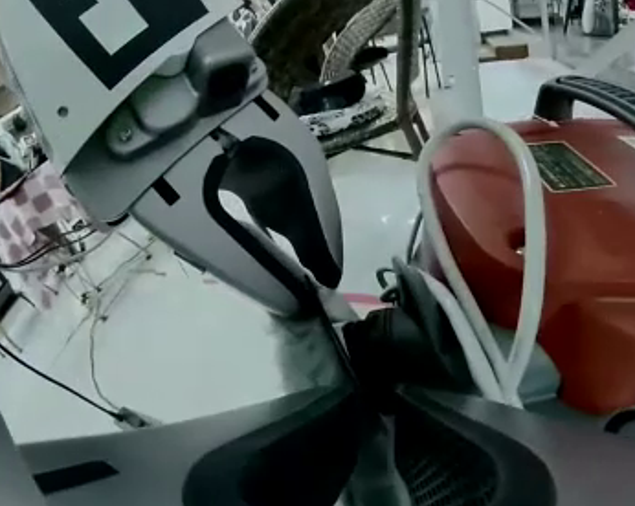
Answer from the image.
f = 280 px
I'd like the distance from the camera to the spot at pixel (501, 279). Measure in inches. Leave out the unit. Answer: 3.6
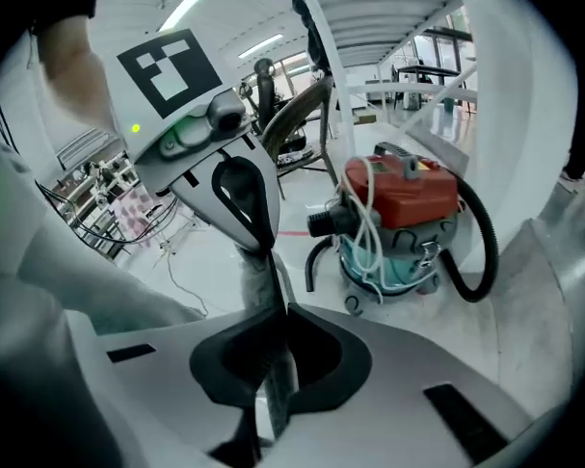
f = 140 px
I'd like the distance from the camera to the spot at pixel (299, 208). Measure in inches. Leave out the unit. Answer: 39.7
